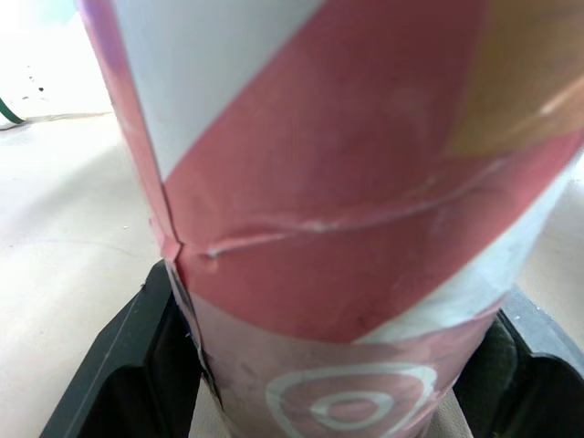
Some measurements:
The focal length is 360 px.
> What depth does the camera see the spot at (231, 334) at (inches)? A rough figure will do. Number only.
2
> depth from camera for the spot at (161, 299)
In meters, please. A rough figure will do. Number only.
0.07
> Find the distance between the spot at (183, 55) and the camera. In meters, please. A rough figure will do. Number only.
0.04
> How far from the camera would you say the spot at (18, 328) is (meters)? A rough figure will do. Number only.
0.12
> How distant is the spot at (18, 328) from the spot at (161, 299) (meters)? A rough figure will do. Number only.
0.08
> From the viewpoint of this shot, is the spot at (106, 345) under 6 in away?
yes
